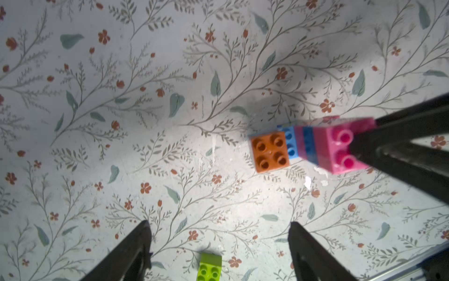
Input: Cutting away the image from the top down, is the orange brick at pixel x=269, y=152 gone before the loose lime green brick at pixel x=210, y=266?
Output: yes
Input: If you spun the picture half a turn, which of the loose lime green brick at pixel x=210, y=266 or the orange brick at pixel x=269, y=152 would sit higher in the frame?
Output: the loose lime green brick
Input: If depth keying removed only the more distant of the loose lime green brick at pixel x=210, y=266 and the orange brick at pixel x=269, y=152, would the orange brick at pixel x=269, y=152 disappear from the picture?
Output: no
